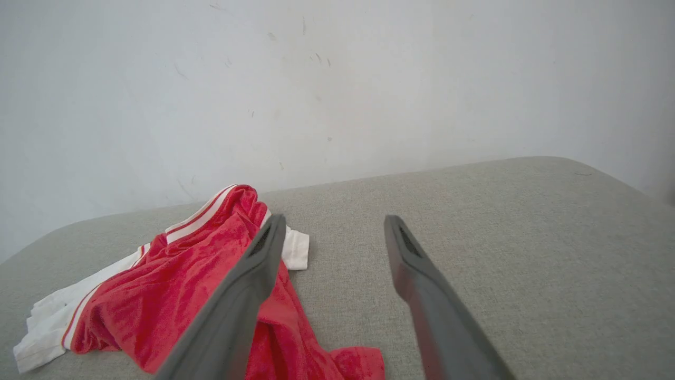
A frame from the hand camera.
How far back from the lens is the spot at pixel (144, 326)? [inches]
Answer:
8.8 in
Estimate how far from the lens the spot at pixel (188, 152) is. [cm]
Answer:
61.1 cm
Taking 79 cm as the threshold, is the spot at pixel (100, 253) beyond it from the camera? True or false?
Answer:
false
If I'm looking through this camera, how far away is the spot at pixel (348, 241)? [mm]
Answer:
306 mm
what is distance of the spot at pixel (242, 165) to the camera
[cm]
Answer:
62.4 cm
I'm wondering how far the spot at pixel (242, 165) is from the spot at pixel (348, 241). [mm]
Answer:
414 mm
